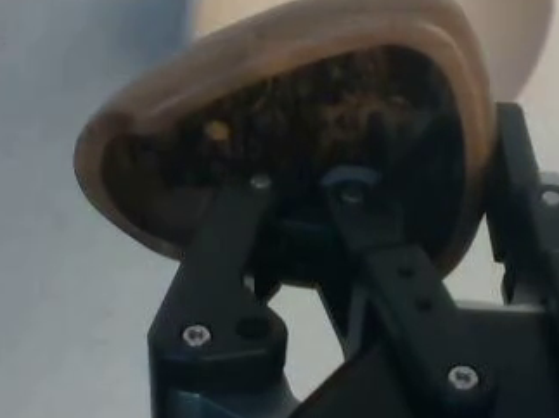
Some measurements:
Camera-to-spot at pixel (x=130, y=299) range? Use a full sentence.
The spot at pixel (x=130, y=299) lies at roughly 17.7 inches from the camera.

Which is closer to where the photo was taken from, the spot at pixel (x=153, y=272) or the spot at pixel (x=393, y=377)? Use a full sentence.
Of the spot at pixel (x=153, y=272) and the spot at pixel (x=393, y=377), nearest the camera position is the spot at pixel (x=393, y=377).

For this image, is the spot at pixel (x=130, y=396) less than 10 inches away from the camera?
no

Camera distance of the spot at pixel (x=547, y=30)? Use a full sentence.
In this image, the depth of the spot at pixel (x=547, y=30) is roughly 13.8 inches.

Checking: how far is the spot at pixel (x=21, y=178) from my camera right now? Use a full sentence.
The distance between the lens and the spot at pixel (x=21, y=178) is 16.0 inches.

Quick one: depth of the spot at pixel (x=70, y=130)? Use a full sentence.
Looking through the camera, the spot at pixel (x=70, y=130) is about 15.7 inches away.

